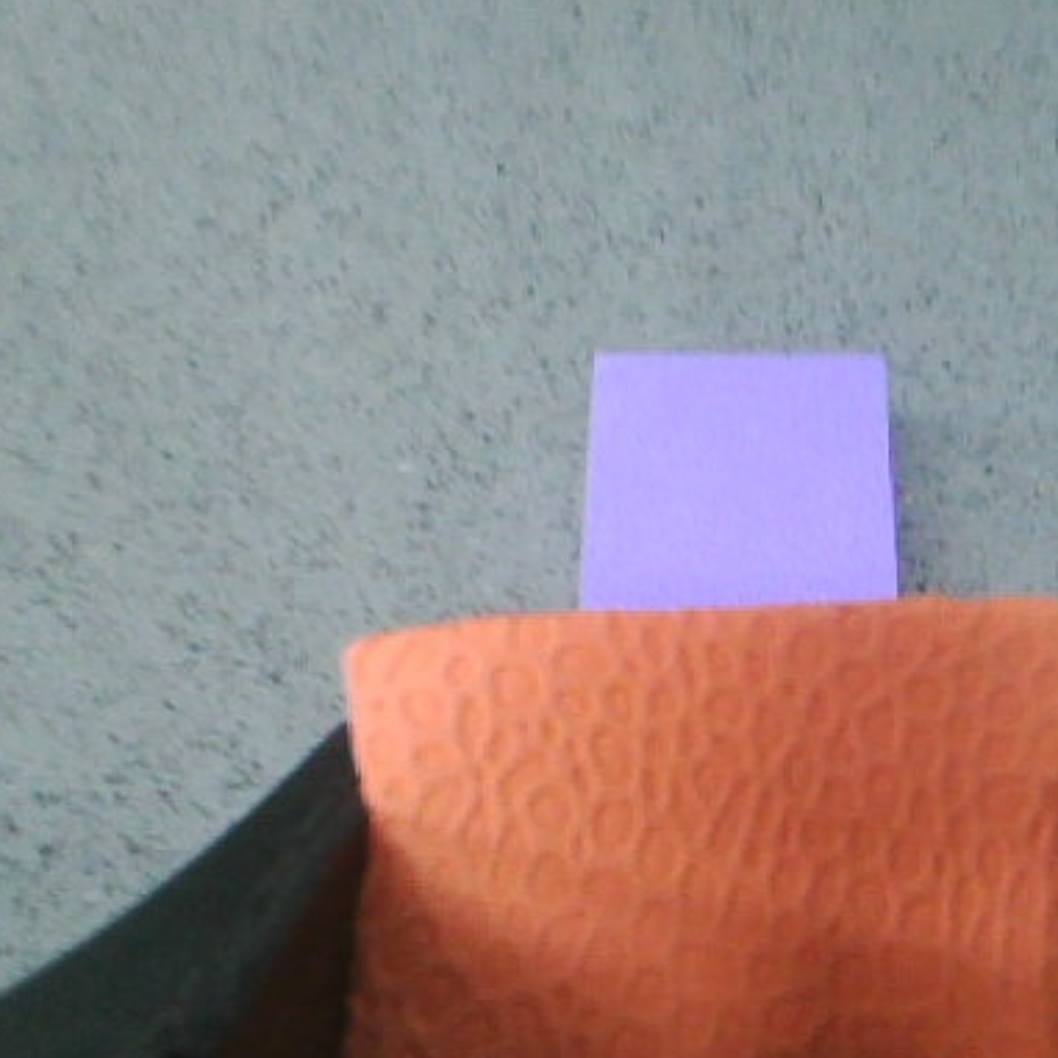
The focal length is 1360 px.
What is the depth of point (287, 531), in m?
0.330
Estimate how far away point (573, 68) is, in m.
0.398
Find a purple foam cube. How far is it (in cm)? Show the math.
Location: (737, 465)
Opposite edges: (590, 481), (889, 481)
Span in pixels = 889 - 590 = 299 px
True span ≈ 5.9 cm
Distance from the camera = focal length · true span / span in pixels = 1360 · 5.9 / 299 = 26.8 cm
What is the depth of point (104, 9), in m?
0.411
